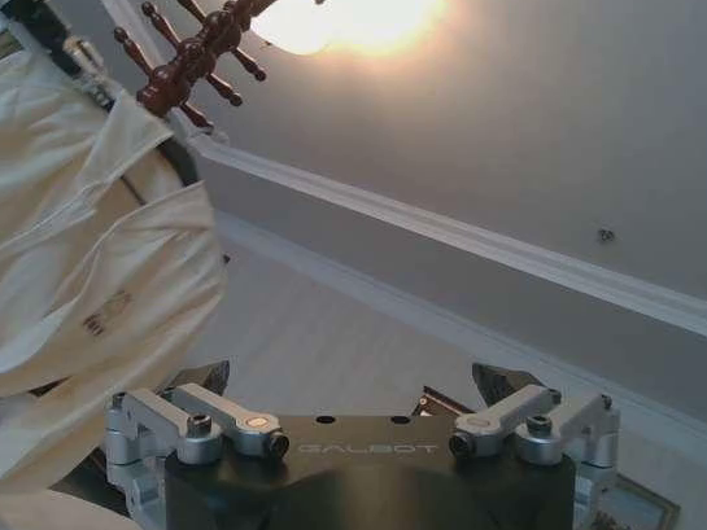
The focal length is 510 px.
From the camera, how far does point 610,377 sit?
3.254 m

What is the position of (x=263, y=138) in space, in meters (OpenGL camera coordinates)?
(-0.649, 0.923, -3.626)

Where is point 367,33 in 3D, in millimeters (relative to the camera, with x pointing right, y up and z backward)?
(65, 1074, -2319)

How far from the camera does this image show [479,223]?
117.77 inches

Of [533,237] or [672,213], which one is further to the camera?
[533,237]

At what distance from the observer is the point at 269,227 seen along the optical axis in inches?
181.82

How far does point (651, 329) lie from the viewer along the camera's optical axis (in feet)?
8.709

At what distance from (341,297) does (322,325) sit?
29.7cm

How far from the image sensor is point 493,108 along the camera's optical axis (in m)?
2.272

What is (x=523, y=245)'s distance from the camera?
9.512 ft

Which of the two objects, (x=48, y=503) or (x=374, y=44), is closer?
(x=48, y=503)

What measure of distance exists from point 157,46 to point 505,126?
252.0 cm

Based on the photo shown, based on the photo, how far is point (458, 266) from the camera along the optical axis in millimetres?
3235

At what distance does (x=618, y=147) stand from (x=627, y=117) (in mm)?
152

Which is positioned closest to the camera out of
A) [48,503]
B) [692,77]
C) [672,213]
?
[48,503]

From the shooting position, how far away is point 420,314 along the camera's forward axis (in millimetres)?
3960

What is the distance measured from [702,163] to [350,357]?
262.4 centimetres

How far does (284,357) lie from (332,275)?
0.810 metres

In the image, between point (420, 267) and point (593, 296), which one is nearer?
point (593, 296)

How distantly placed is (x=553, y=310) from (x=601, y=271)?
419mm

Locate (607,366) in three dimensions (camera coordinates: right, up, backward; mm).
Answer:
(1543, -615, -3165)

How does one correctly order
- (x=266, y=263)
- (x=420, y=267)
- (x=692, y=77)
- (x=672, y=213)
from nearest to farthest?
(x=692, y=77) < (x=672, y=213) < (x=420, y=267) < (x=266, y=263)

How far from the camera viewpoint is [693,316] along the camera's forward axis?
8.188 ft
